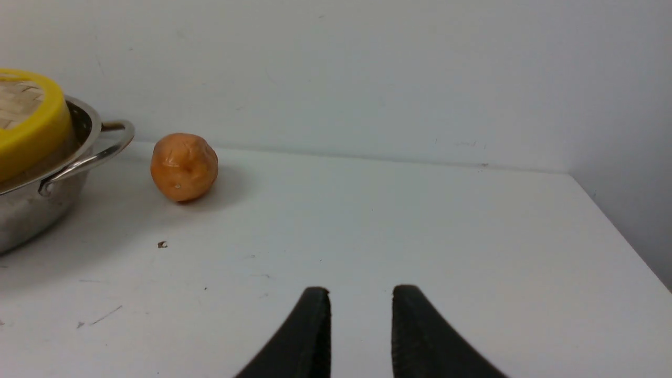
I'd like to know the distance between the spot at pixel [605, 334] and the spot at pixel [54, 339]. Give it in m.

0.396 m

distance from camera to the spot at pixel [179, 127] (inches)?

23.0 in

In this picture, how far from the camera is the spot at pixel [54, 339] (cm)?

31.6 cm

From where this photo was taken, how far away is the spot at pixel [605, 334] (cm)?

36.8 cm

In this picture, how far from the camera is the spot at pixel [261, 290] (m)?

0.372 m

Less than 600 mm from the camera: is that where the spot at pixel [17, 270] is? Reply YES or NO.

YES

